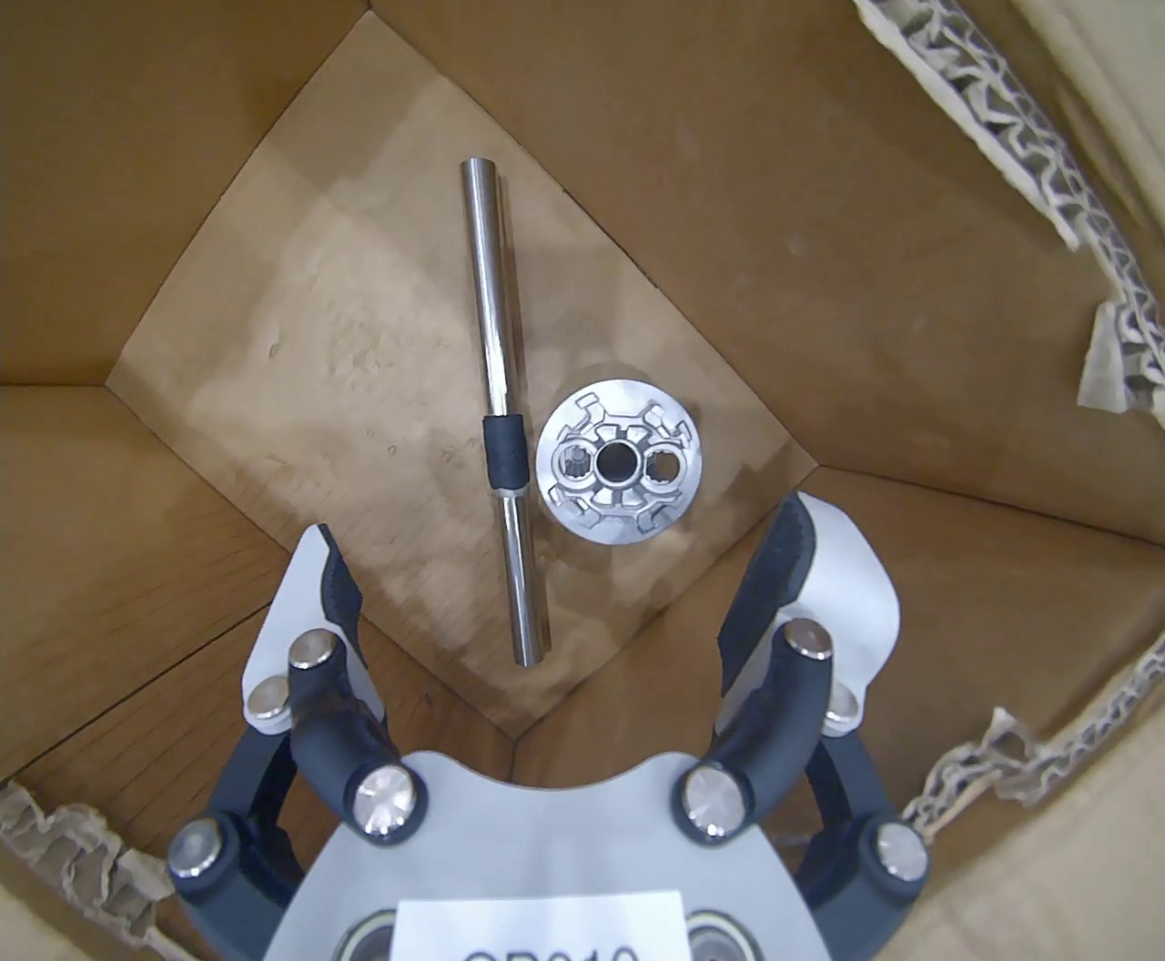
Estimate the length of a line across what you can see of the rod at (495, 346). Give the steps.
True size ≈ 22.9 cm
Edges: (475, 157), (529, 666)
Size in pixels = sqrt((529 - 475)^2 + (666 - 157)^2) = 512 px
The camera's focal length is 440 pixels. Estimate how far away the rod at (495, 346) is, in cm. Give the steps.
Depth = focal length * true size / size in pixels = 440 * 22.9 / 512 = 19.7 cm
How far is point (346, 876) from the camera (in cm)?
5.6
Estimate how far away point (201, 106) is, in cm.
14.8
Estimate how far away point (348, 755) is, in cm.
6.8
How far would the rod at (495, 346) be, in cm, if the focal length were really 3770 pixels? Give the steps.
Depth = focal length * true size / size in pixels = 3770 * 22.9 / 512 = 168.6 cm
